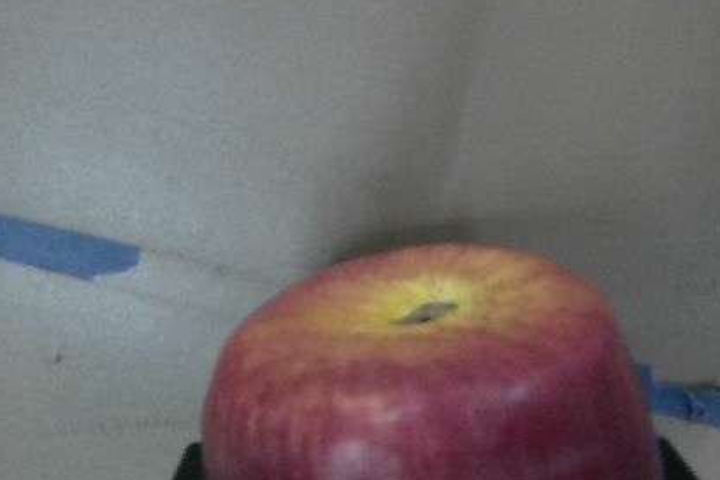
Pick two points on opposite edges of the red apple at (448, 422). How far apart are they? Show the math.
True span ≈ 7.9 cm
Edge pixels: (202, 422), (650, 422)
Apparent span = 650 - 202 = 448 px
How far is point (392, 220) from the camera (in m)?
0.166
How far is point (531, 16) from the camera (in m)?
0.156
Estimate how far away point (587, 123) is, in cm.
15.9
